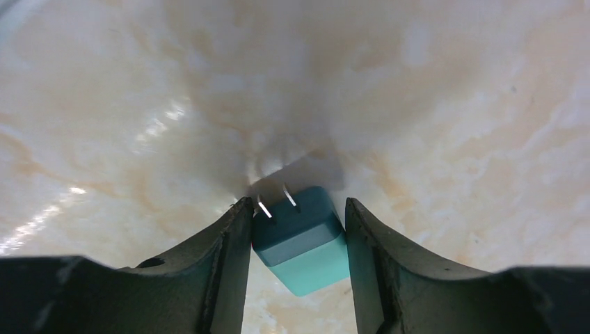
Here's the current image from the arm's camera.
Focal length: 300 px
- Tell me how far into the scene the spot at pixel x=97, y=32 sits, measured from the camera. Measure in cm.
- 10 centimeters
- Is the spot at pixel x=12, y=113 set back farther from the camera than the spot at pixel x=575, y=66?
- No
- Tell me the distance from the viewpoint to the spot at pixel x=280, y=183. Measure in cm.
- 15 centimeters
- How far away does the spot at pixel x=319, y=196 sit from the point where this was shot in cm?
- 14 centimeters
